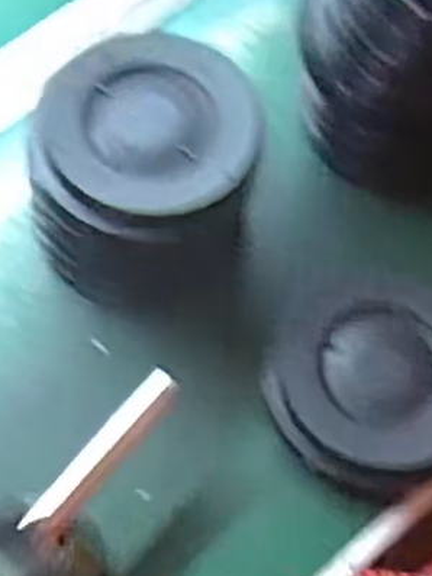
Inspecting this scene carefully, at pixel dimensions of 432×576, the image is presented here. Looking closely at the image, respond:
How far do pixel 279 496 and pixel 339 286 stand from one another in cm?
11.9

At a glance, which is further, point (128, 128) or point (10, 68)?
point (10, 68)

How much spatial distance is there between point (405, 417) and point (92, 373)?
169 millimetres

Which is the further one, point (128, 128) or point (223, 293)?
point (223, 293)

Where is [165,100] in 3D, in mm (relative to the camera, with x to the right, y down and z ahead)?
(-26, -97, 518)

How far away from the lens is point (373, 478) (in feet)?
1.736

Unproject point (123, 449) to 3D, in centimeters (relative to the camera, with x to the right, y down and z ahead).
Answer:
(-4.4, 7.7, 48.3)

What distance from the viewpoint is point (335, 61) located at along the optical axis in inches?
21.41

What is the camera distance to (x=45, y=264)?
0.589 meters

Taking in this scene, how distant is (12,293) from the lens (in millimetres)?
583

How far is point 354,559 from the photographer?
20.82 inches

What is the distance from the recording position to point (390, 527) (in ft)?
1.759

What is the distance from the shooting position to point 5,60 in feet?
2.099

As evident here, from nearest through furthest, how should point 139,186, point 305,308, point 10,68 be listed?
point 139,186, point 305,308, point 10,68

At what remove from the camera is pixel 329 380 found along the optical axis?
0.540 m

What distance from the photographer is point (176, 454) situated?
0.546 meters

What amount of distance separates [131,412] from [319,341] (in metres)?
0.118

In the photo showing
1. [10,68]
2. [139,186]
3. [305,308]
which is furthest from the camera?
[10,68]

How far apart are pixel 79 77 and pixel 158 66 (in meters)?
0.043

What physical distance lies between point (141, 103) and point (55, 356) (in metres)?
0.151

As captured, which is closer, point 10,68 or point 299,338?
point 299,338

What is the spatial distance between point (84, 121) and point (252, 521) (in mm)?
226

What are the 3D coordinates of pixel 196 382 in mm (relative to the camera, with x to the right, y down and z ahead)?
(-11, 51, 552)
